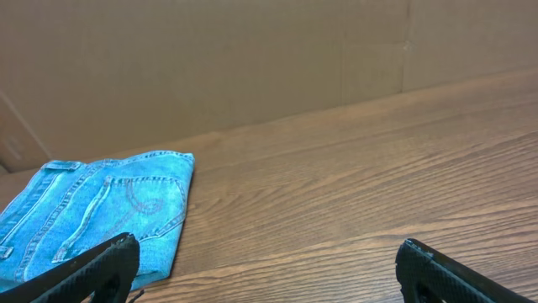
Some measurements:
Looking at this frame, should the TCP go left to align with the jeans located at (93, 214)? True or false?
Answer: True
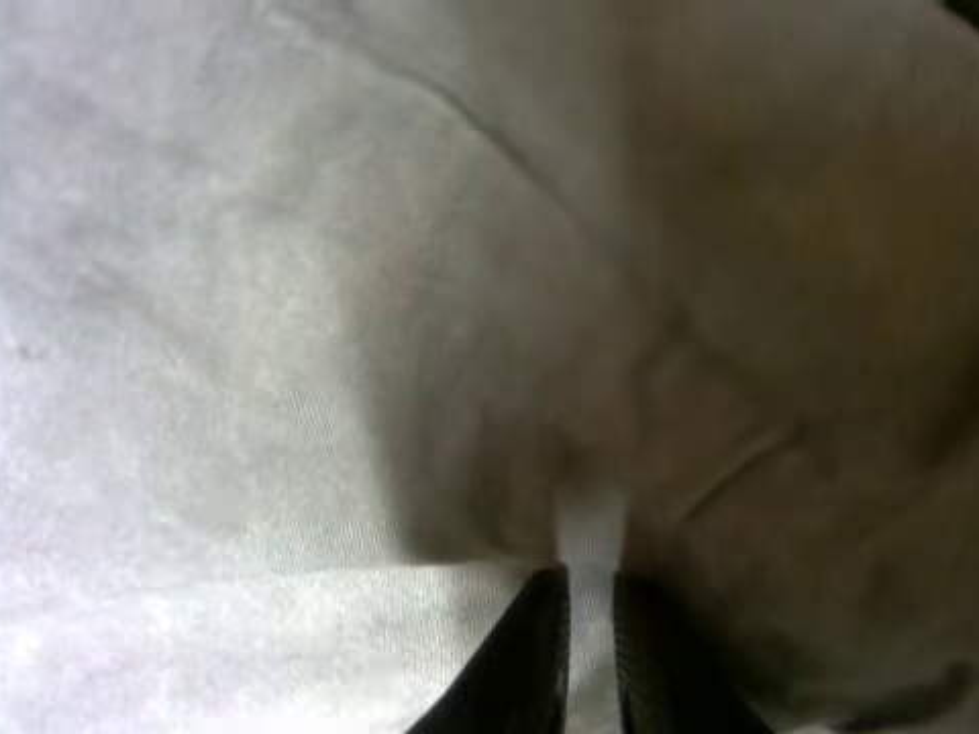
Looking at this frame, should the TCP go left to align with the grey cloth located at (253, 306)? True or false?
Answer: True
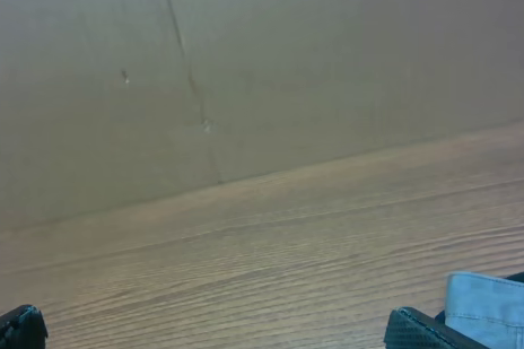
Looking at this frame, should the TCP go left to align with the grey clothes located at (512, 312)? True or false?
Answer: False
